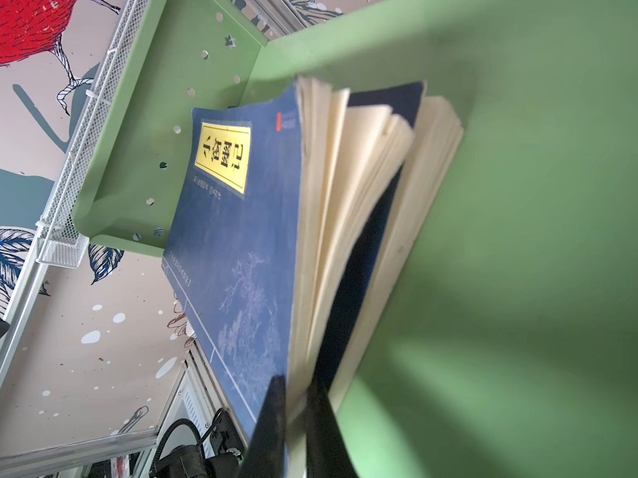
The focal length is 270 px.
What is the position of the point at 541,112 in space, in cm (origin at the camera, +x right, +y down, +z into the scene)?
(6.8, -3.7, 8.9)

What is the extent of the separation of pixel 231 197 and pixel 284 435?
0.369 ft

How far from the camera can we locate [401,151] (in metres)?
0.08

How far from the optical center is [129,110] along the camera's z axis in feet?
0.59

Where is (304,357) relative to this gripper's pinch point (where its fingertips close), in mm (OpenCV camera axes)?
(5, -14, -10)

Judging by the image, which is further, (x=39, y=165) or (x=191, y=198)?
(x=39, y=165)

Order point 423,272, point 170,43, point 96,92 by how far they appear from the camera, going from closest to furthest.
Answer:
point 423,272 → point 170,43 → point 96,92

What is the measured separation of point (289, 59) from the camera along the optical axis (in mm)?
196

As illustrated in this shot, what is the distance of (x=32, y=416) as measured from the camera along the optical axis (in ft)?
1.68

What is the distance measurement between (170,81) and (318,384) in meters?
0.22

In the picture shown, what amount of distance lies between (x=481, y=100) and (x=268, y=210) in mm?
89

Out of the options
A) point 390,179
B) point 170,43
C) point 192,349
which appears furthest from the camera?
point 192,349

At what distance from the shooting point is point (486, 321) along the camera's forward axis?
0.09 meters

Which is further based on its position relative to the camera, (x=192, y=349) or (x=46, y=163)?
(x=192, y=349)

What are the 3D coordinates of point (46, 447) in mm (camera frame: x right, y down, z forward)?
(-610, 437, 553)

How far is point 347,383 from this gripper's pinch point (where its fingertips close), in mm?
23

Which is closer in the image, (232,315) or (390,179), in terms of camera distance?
(390,179)

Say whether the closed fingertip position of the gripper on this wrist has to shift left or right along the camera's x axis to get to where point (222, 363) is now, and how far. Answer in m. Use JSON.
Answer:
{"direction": "left", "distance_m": 0.038}

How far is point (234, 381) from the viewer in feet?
0.39

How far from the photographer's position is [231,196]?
0.15 metres

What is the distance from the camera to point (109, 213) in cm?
19.2

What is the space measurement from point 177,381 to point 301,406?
79.6 cm

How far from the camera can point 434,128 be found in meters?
0.09

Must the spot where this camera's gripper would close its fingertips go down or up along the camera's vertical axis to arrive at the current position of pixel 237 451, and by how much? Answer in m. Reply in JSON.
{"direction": "down", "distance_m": 0.328}

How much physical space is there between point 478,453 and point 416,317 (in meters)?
0.04

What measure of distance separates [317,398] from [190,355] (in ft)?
2.46

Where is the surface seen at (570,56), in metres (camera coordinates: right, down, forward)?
(0.076, -0.052, 0.088)
